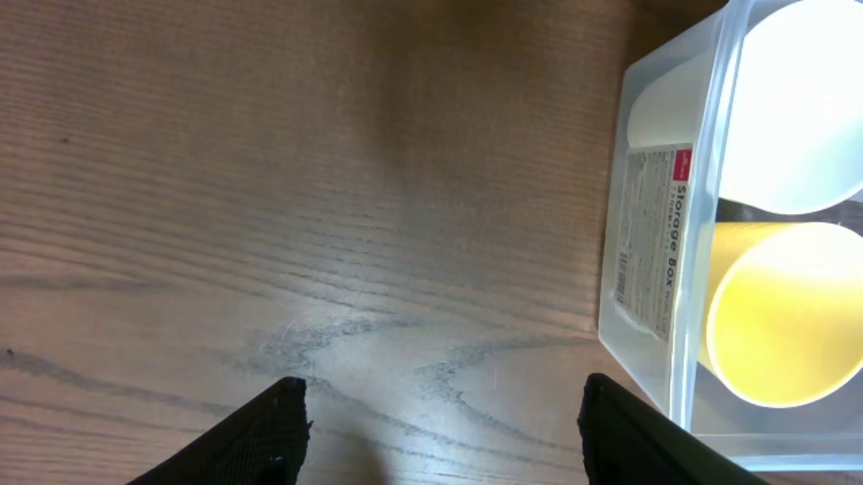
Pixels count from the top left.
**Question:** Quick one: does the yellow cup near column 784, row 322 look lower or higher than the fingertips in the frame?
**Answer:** higher

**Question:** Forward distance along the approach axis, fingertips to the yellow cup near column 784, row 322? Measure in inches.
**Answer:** 3.7 in

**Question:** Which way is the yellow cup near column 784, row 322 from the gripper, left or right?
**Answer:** right

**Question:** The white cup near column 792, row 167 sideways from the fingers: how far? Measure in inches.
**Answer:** right: 5.6 in

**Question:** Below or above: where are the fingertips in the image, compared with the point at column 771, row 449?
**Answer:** above

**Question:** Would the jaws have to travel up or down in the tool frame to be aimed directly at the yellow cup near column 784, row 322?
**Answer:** down

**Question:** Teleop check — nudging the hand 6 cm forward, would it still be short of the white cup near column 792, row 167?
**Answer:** yes

